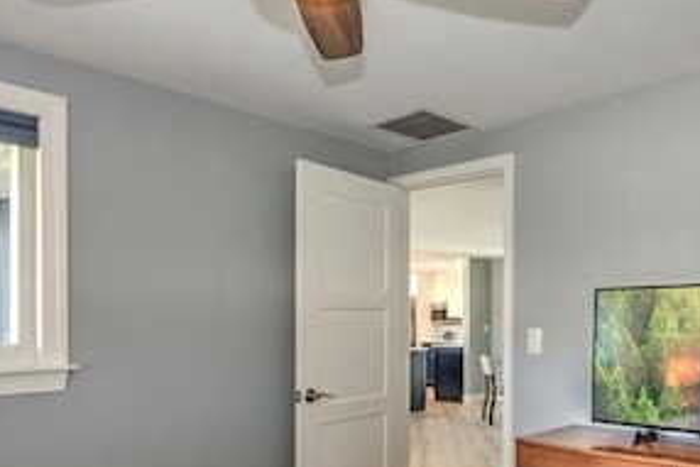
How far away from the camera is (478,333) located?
402 inches

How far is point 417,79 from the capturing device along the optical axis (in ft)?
9.23

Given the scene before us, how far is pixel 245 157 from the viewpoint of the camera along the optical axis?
3.36 metres

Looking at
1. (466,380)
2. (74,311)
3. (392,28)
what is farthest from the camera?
(466,380)

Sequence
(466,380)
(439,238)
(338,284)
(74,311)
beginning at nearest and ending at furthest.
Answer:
(74,311), (338,284), (439,238), (466,380)

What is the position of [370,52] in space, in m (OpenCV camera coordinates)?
(0.11, -0.68, 2.60)

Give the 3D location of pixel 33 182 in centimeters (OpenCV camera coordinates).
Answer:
(-118, -17, 284)

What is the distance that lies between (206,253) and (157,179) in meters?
0.38

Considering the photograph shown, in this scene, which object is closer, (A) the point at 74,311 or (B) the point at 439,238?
(A) the point at 74,311

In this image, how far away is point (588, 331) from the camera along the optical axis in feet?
9.15

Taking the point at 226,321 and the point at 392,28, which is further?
the point at 226,321

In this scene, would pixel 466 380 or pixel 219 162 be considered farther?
pixel 466 380

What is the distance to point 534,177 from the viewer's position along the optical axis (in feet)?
10.3

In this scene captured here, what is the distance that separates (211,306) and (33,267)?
2.35ft

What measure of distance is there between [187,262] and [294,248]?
528 mm

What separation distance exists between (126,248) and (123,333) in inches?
14.3

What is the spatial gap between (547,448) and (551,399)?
0.64 m

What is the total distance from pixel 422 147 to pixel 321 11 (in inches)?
85.4

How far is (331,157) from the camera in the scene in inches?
146

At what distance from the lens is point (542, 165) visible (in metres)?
3.11

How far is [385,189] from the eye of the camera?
3667 mm

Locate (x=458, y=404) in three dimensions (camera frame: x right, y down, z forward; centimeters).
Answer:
(167, 261, 925)

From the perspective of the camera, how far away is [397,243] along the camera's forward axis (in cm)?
374
